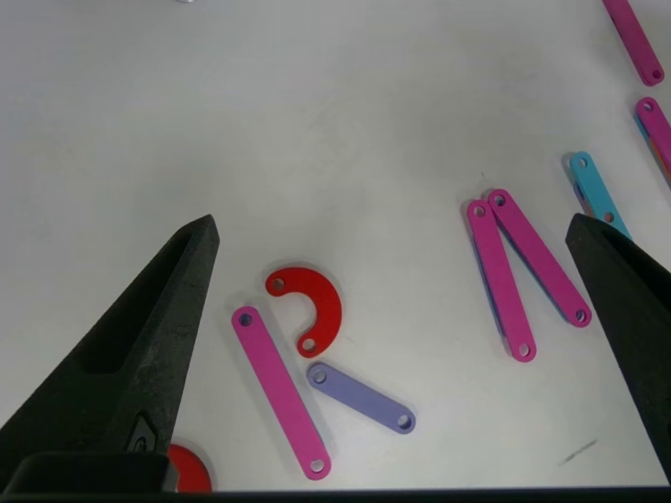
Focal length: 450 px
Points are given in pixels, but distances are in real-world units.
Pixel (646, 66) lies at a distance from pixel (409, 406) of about 36cm.
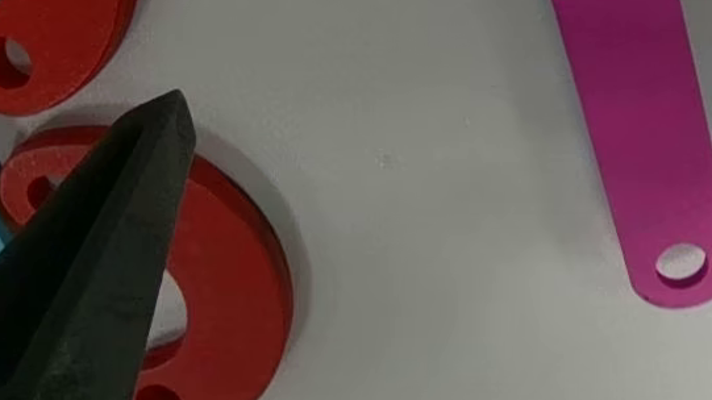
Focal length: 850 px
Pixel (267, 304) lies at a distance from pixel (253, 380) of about 2cm.
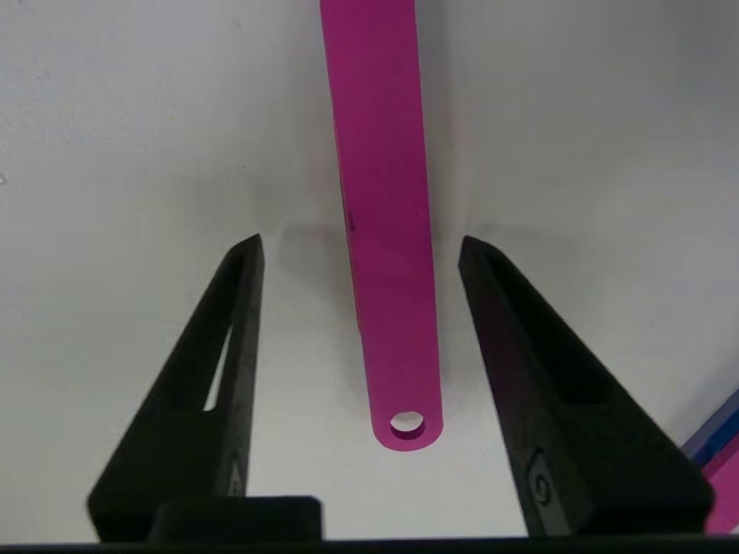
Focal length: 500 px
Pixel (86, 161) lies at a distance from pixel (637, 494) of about 13cm.
